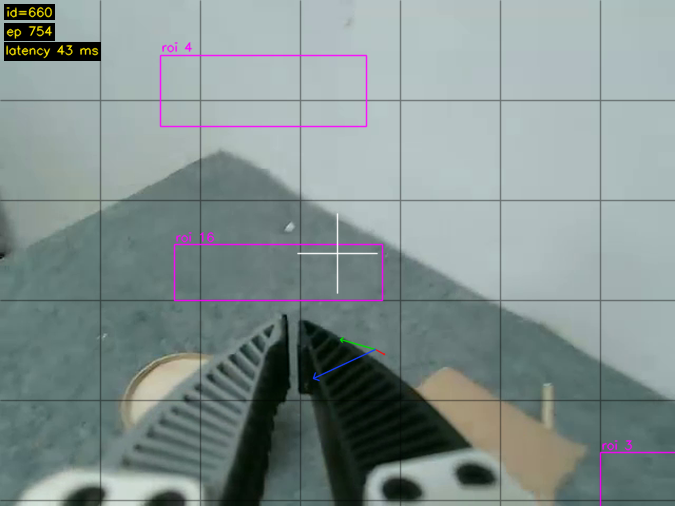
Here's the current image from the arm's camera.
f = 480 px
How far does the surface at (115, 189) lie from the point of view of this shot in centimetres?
~72 cm
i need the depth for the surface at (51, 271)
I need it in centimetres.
~35 cm
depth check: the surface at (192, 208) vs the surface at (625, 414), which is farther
the surface at (192, 208)
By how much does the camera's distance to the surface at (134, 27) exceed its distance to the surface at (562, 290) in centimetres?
~10 cm
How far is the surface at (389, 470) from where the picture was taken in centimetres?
~7 cm
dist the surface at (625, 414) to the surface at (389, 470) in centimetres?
~34 cm
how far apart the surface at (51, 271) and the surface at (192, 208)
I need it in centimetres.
~12 cm
